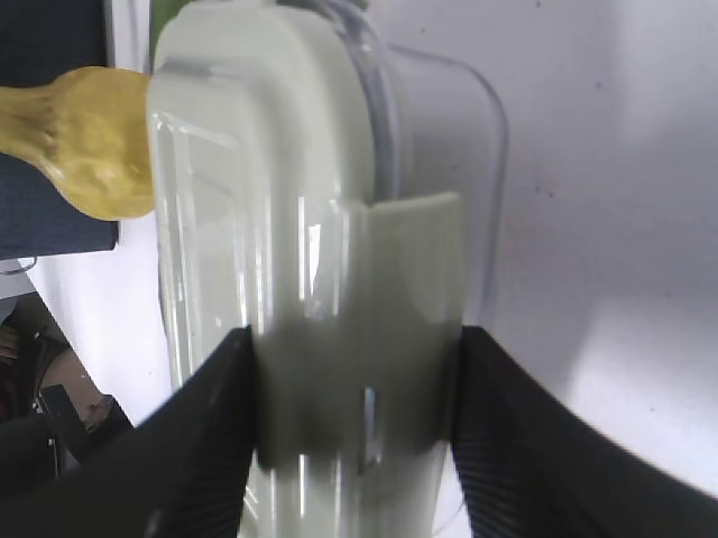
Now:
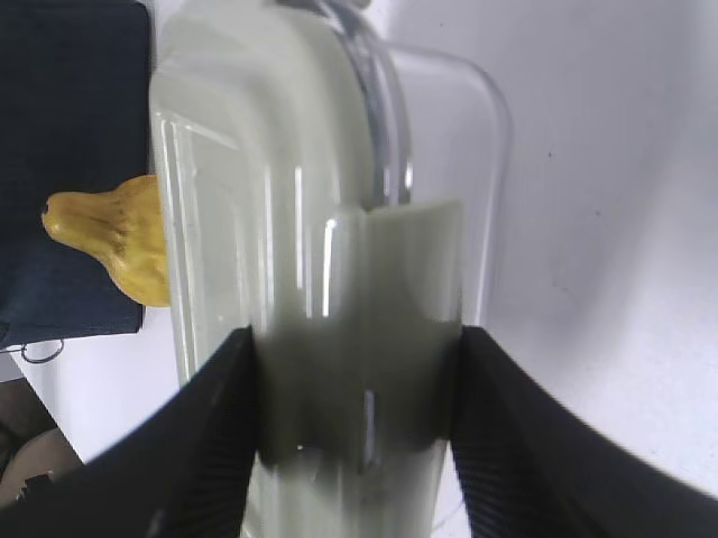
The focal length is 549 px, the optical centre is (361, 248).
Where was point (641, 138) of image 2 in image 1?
out of view
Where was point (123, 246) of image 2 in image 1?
[55, 149]
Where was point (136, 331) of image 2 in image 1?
[111, 248]
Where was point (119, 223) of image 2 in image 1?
[48, 123]
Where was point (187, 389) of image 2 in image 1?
on the gripper
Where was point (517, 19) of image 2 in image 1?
out of view
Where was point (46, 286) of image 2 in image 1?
[1, 200]
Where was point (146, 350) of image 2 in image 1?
[124, 267]
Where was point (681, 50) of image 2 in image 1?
out of view
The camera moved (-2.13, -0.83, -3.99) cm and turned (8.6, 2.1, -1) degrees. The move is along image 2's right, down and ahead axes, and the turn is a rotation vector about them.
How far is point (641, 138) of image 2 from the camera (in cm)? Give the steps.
In image 1: out of view, so can't triangulate
Estimated depth ~ 15.1 cm
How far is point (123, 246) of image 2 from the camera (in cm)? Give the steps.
In image 1: (55, 149)
Lens distortion: small
With the camera's turn undone = (55, 149) rotated by (-8.6, -2.1, 1) degrees = (34, 226)
Shift in x = 34 - 123 = -89 px
Pixels from centre = 34 - 361 = -327 px
Depth = (focal length * move right - pixels from centre * move ahead) / shift = (549 * (-2.13) - (-327) * (-3.99)) / (-89) = (-1169.37 - 1304.73) / (-89) = -2474.1 / (-89) = 27.8 cm
